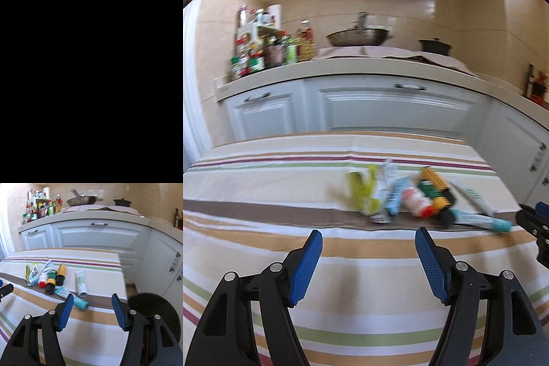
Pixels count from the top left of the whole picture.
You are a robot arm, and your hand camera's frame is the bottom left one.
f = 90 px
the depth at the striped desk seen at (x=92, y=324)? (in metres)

~0.134 metres

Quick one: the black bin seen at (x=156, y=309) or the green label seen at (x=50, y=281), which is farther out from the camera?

the black bin

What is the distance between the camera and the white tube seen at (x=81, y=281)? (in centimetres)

~20.2 centimetres

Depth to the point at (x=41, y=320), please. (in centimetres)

~6.8 centimetres

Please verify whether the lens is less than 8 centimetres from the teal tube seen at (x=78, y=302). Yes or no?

no

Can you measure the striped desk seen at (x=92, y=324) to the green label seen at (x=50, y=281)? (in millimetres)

~131 millimetres

